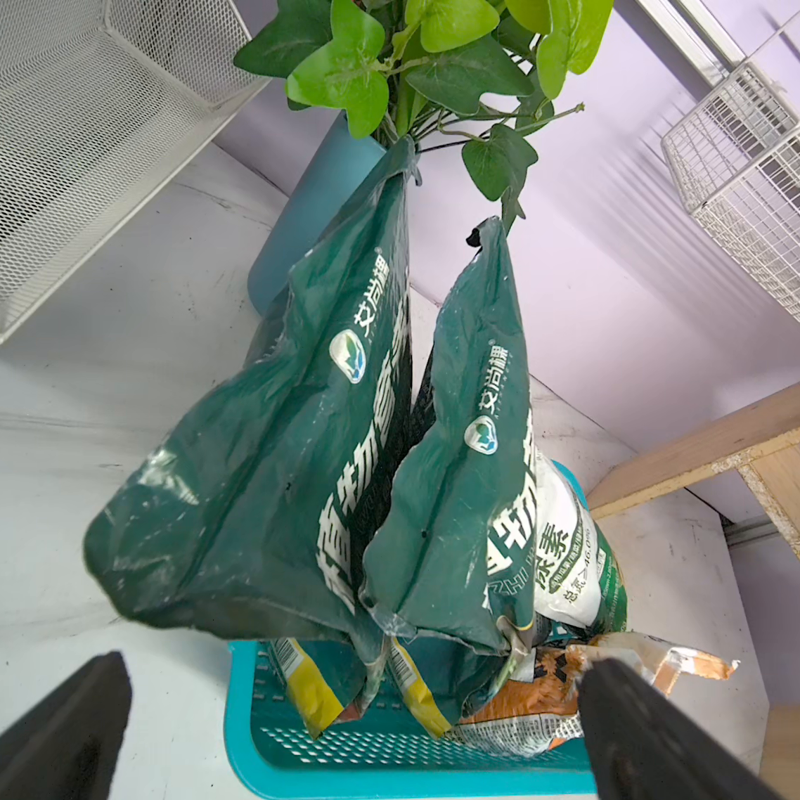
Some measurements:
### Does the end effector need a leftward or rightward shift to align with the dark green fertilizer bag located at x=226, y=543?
left

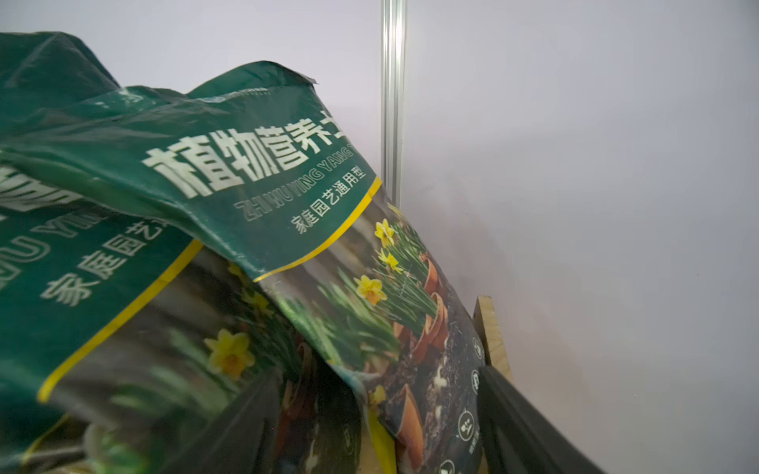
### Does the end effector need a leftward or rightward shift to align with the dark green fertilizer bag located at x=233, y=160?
left

